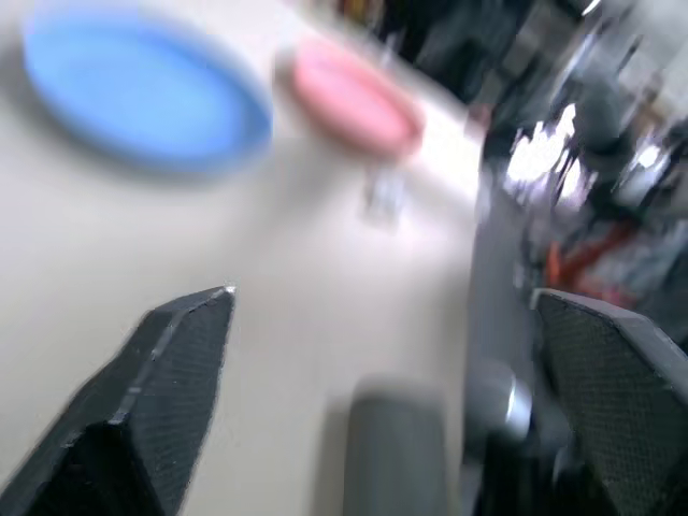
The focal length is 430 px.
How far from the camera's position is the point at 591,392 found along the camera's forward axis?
7.9cm

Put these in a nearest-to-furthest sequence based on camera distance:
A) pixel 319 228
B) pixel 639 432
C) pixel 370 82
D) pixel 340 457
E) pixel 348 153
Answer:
pixel 639 432 → pixel 340 457 → pixel 319 228 → pixel 348 153 → pixel 370 82

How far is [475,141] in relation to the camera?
29.96 inches

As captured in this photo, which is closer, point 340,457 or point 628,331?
point 628,331

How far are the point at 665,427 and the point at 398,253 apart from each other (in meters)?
0.36

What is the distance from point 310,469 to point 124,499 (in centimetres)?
19.8

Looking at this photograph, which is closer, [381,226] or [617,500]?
[617,500]

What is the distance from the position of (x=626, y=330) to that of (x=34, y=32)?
0.42 m

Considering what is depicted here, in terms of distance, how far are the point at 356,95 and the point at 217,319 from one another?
56.7cm

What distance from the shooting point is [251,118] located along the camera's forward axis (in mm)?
407

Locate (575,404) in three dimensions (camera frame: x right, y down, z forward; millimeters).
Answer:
(46, 29, 84)

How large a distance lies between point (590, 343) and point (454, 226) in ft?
1.42

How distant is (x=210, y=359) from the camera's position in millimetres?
86

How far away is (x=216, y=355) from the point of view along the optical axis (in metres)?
0.09

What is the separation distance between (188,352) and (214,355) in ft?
0.04

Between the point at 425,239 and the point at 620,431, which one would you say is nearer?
the point at 620,431

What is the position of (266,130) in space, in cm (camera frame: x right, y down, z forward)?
(-7.2, -12.0, 39.6)

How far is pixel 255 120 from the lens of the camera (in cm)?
40.4

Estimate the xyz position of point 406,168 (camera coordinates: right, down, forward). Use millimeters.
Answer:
(79, -114, 533)

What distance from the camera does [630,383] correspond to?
69 mm

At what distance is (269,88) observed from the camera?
19.00 inches

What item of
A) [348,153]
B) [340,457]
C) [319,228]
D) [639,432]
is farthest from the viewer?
[348,153]

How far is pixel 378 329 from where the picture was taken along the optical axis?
1.108 ft
